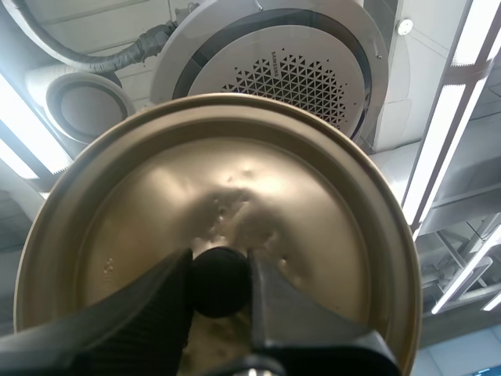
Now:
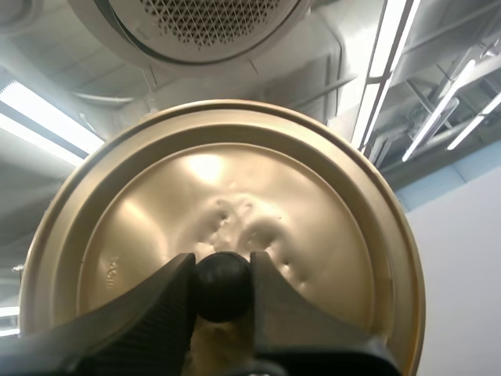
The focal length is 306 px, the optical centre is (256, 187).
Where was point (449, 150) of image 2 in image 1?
[485, 311]
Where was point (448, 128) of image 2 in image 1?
[482, 286]
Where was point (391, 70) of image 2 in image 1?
[420, 221]
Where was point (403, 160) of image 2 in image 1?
[433, 312]
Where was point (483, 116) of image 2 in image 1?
out of view
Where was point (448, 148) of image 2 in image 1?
[483, 308]
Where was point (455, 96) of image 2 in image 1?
[488, 255]
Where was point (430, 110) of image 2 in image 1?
[462, 265]
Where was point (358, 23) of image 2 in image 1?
[389, 175]
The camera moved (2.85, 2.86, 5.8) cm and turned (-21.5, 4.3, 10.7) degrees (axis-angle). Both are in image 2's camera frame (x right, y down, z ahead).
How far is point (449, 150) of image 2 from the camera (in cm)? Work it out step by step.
Match in image 1: (485, 311)
Lens distortion: small
Without the rotation = (485, 311) rotated by (21.5, -4.3, -10.7) degrees = (448, 150)
Disparity in x = 448 - 449 = -1 px, too small to triangulate
Estimated depth ≈ 538.3 cm
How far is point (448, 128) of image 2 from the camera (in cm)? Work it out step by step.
Match in image 1: (482, 286)
Lens distortion: small
Without the rotation = (482, 286) rotated by (21.5, -4.3, -10.7) degrees = (447, 129)
Disparity in x = 447 - 448 = -1 px, too small to triangulate
Estimated depth ≈ 491.9 cm
